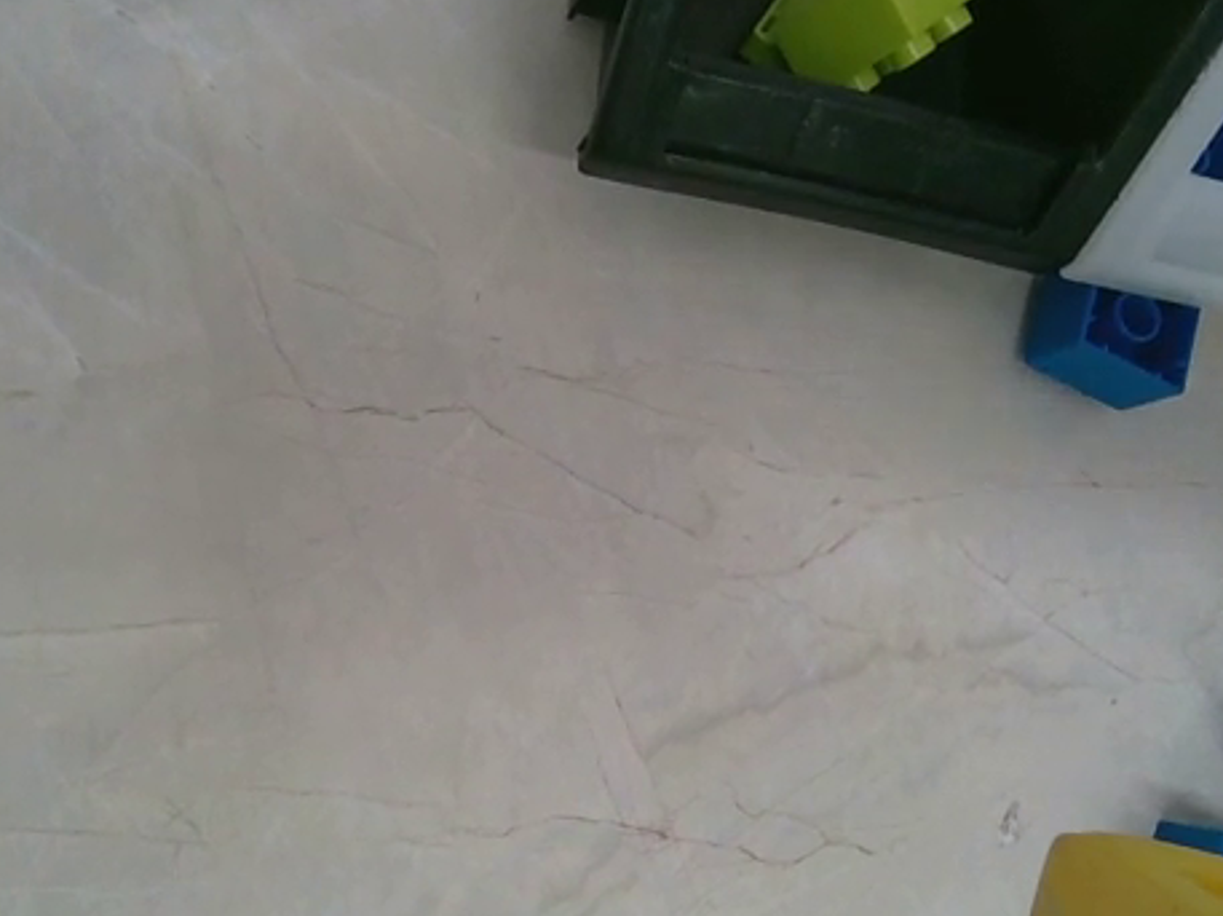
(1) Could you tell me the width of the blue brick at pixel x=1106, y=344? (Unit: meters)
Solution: 0.027
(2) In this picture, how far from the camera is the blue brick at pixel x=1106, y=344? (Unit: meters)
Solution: 0.259
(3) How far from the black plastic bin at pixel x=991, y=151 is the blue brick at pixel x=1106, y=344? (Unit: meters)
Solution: 0.066
